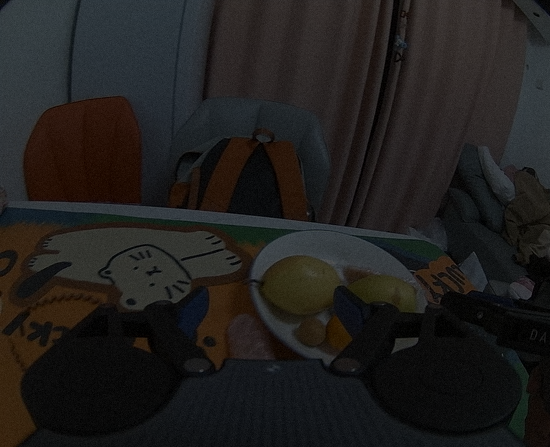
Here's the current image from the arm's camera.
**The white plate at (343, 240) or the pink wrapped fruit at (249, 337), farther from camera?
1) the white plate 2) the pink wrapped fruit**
1

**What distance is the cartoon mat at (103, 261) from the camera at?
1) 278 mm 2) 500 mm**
1

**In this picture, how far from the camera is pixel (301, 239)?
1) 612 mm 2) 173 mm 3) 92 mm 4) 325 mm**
4

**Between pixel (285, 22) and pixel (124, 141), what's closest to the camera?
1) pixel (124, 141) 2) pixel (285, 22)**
1

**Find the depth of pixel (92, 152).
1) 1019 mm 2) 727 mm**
2

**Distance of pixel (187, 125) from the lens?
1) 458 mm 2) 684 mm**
2

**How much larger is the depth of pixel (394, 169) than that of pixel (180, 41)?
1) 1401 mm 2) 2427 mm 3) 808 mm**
3

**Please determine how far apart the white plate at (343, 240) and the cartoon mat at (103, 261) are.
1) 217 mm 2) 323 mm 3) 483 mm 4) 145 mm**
2

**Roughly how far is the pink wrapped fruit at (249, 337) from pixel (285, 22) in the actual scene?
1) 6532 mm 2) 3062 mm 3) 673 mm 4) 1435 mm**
4

